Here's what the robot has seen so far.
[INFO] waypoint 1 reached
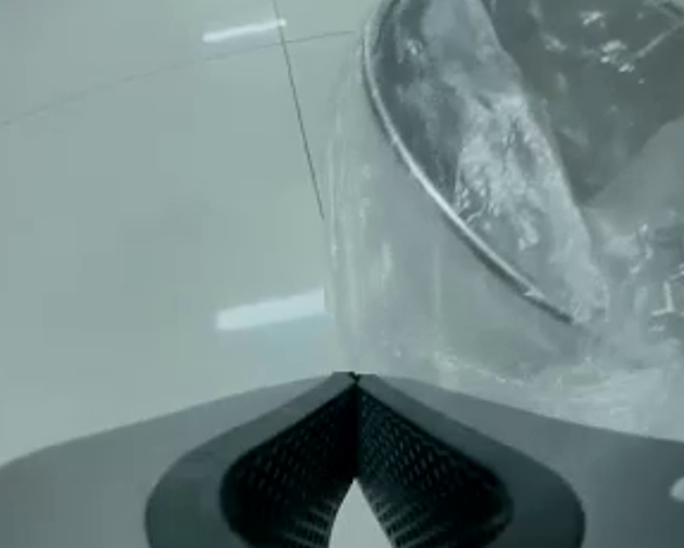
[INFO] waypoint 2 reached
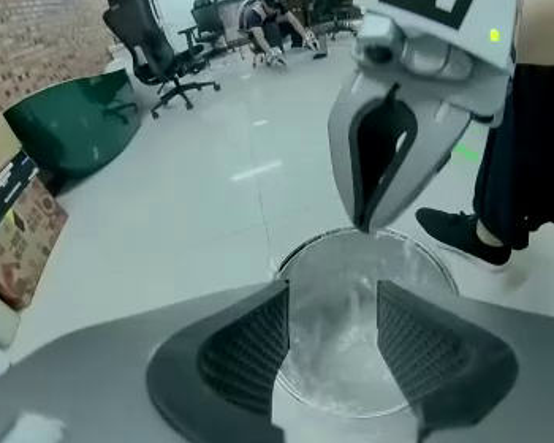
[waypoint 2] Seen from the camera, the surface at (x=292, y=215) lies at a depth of 817 millimeters.
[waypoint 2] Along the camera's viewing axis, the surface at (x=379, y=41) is 96 millimeters out.
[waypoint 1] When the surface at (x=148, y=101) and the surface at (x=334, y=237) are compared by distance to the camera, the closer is the surface at (x=334, y=237).
